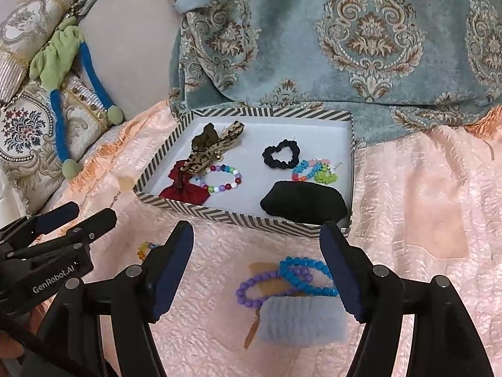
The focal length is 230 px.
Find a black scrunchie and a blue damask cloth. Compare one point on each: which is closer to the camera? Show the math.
Black scrunchie: at (274, 163), depth: about 35.4 cm
Blue damask cloth: at (377, 12), depth: about 30.2 cm
Comparison: 30.2 < 35.4
Answer: blue damask cloth
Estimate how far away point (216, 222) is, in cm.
30.4
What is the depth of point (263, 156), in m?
0.38
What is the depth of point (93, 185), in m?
0.44
